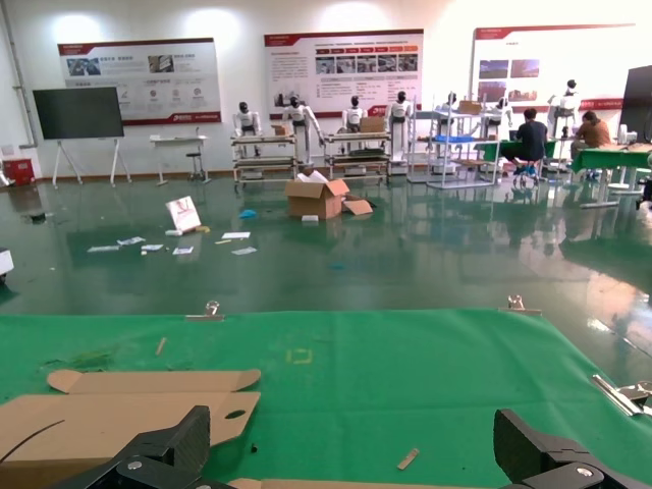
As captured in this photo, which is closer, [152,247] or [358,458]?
[358,458]

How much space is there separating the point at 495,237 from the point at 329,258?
1800mm

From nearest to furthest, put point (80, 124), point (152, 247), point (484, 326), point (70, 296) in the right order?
point (484, 326) < point (70, 296) < point (152, 247) < point (80, 124)

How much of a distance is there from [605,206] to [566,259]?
82.39 inches

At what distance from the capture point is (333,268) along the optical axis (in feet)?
10.780

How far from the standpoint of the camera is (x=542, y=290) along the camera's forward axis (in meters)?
2.907

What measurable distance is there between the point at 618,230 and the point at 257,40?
5503 millimetres

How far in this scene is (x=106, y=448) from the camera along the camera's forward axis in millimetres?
394

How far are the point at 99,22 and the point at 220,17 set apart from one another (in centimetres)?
178.0

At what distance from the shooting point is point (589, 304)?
2699 mm

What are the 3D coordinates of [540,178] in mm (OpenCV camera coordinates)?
(3521, -1133, 6581)

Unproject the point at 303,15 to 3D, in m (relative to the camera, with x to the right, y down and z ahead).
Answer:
(-0.385, -3.545, 6.072)

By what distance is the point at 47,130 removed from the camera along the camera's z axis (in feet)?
20.320

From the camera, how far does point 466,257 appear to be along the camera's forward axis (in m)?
3.569

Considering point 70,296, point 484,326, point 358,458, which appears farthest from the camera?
point 70,296

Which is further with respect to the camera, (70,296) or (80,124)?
(80,124)

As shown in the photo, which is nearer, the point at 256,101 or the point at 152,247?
the point at 152,247

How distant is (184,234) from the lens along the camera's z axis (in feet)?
13.388

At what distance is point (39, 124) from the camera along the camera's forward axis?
618.9 cm

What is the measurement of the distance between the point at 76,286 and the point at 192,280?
2.716ft

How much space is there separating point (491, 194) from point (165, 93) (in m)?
5.213

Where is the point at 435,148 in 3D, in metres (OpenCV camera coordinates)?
(1.792, -1.651, 6.662)

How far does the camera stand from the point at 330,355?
2.061ft
